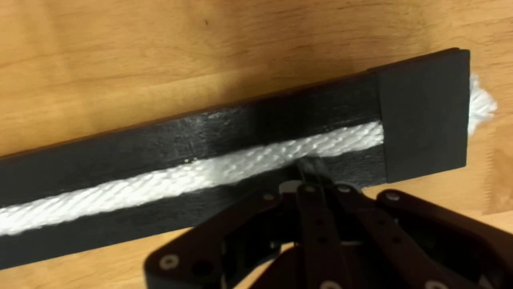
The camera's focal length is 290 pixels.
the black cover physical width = 5.0 cm
